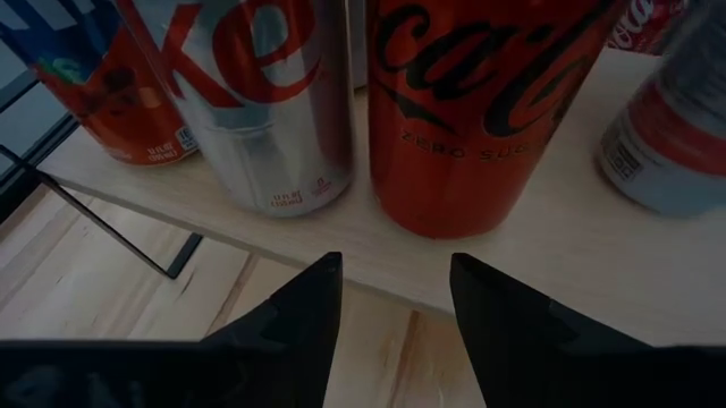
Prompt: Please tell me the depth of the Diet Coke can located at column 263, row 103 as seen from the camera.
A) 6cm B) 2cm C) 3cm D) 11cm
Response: D

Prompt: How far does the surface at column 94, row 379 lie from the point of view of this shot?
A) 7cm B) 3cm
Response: B

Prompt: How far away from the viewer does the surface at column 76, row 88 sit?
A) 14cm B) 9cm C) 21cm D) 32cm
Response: A

